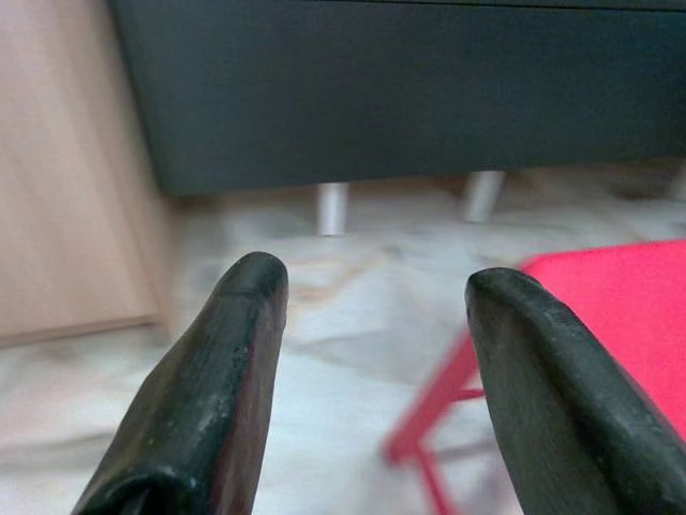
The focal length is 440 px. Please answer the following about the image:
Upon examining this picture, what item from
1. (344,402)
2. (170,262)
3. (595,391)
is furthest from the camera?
(170,262)

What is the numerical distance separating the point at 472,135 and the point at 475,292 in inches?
33.97

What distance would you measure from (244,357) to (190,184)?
802 millimetres

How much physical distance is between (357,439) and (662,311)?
1.656 feet

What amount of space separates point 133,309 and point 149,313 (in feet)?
0.09

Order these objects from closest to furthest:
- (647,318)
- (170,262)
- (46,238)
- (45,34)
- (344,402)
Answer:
(647,318) → (45,34) → (46,238) → (344,402) → (170,262)

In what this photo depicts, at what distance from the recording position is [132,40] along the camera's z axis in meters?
0.61

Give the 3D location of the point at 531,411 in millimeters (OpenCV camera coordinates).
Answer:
(31, 25, 71)

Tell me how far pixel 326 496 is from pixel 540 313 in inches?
26.34

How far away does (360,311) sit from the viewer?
36.16 inches

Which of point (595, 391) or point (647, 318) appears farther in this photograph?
point (647, 318)

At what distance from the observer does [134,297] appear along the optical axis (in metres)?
0.72

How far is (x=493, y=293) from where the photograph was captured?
9.2cm

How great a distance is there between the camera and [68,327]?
72.6 cm

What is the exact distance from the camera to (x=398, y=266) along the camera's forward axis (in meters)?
1.03

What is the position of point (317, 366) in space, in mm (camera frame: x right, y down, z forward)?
(-49, 201, 813)

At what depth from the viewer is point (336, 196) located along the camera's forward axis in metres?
1.01

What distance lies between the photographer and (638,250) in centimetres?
41.3

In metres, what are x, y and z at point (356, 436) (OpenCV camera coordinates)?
(0.021, 0.294, 0.720)

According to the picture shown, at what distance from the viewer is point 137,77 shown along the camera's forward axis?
25.63 inches

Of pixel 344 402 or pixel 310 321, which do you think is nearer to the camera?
pixel 344 402

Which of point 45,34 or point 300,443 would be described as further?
point 300,443

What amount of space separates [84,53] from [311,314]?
1.920 ft
